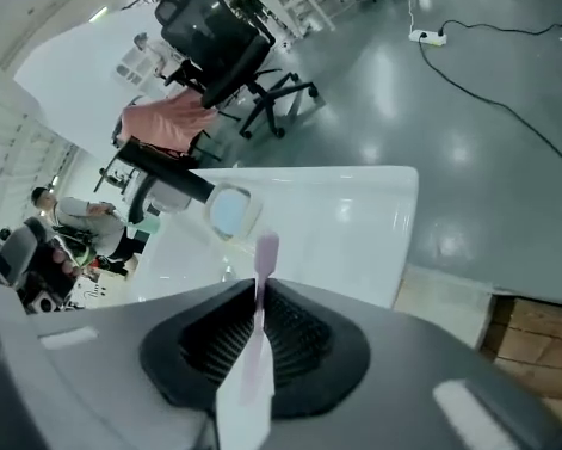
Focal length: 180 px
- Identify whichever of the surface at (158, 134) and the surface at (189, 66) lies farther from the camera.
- Between the surface at (189, 66) and the surface at (158, 134), the one that lies farther from the camera is the surface at (158, 134).
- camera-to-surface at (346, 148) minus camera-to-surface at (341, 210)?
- The camera's distance to the surface at (346, 148) is greater than its distance to the surface at (341, 210) by 59.2 centimeters.
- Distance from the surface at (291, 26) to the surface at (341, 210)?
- The straight-line distance between the surface at (341, 210) and the surface at (291, 26) is 248.6 centimeters.
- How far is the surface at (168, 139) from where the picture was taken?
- The z-distance from the camera to the surface at (168, 139) is 119.0 centimeters.
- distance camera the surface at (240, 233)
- In camera coordinates, the surface at (240, 233) has a depth of 21.5 centimeters.
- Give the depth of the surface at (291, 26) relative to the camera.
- As far as I can tell, the surface at (291, 26) is 131.6 centimeters from the camera.
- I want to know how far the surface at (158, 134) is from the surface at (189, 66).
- The straight-line distance between the surface at (158, 134) and the surface at (189, 66) is 59.3 centimeters.
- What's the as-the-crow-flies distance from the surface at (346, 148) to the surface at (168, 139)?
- The actual distance between the surface at (346, 148) and the surface at (168, 139) is close to 133.6 centimeters.
